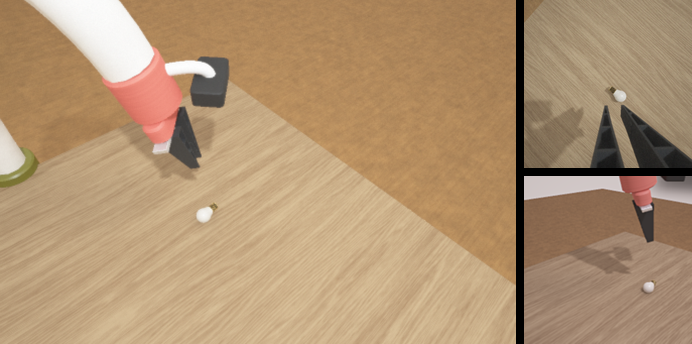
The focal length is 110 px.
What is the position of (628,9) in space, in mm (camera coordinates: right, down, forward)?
(48, -177, 259)

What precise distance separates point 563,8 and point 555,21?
3.9cm

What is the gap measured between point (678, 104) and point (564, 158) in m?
0.299

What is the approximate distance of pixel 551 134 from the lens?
0.255 meters

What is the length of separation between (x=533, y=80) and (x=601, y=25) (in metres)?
0.219

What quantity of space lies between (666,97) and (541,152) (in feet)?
1.092

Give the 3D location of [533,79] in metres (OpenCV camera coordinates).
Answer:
(-0.190, -0.012, 0.255)

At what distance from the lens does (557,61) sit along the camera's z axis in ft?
0.841

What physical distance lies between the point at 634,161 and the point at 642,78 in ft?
0.641

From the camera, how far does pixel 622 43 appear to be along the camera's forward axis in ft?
0.846

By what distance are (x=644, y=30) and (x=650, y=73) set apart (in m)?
0.103

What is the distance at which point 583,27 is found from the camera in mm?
257

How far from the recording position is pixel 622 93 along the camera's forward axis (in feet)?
0.765

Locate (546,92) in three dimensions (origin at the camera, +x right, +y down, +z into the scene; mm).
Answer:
(-157, 20, 255)

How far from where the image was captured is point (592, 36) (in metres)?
0.257

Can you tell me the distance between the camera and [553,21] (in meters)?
0.257

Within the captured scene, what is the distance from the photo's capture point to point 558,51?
10.10 inches

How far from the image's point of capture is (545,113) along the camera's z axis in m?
0.255
